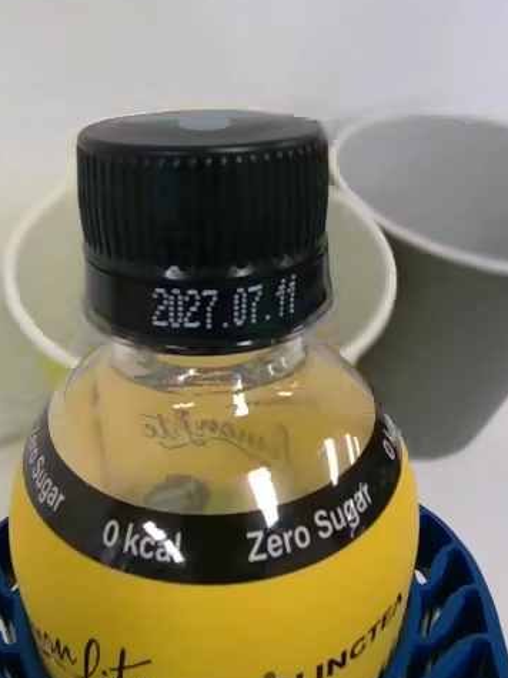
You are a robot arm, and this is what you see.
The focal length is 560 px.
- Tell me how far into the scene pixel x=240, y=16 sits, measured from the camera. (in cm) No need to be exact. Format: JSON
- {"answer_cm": 33}
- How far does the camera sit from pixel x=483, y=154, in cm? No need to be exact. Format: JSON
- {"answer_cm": 46}
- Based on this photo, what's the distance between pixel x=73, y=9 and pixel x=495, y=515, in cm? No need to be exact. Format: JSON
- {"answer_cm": 46}
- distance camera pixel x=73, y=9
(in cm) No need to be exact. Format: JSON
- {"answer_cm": 27}
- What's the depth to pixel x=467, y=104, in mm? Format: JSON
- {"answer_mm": 476}
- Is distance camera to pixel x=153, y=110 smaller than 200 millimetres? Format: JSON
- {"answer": false}
